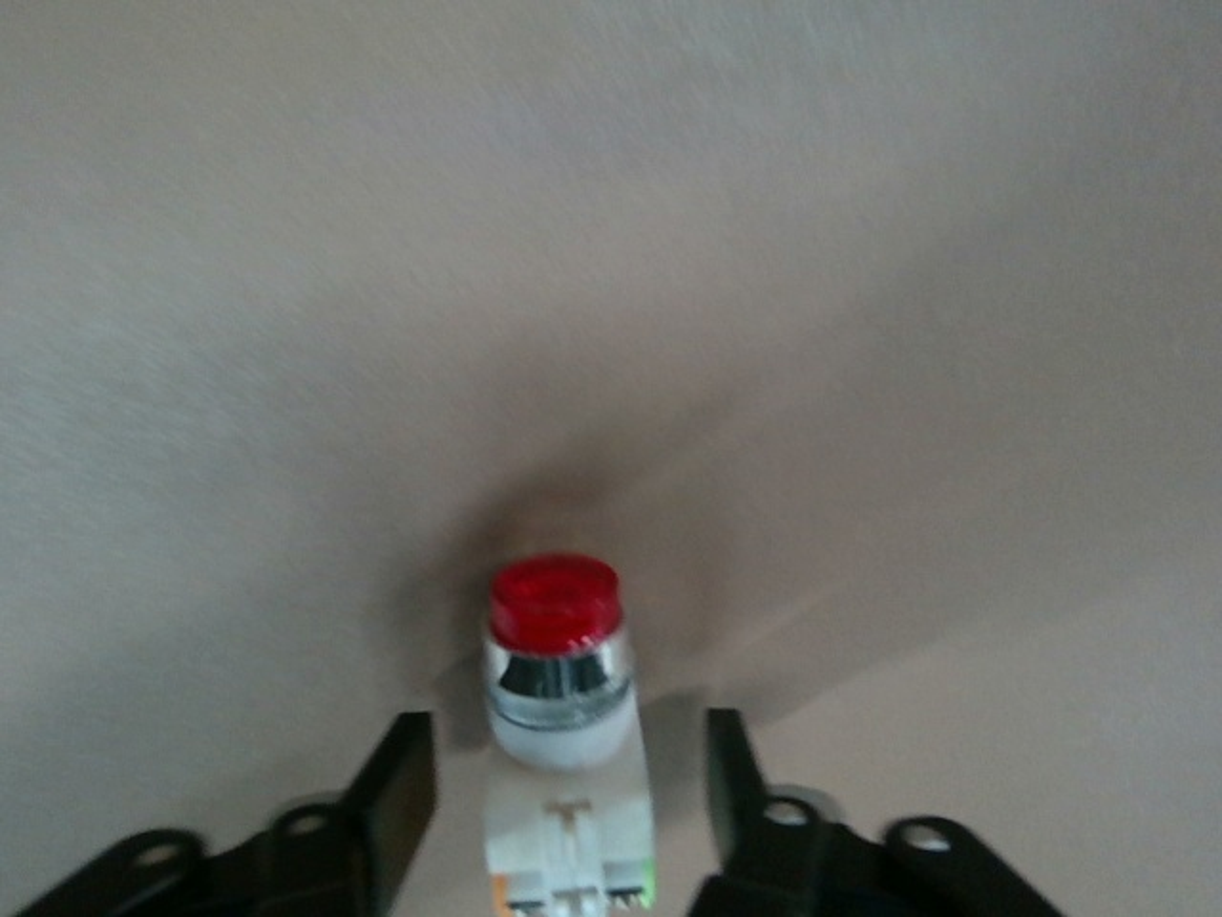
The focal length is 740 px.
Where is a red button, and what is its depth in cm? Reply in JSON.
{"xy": [554, 600], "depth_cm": 12.9}
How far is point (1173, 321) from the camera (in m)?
0.14
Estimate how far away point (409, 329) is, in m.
0.13
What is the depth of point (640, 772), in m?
0.13
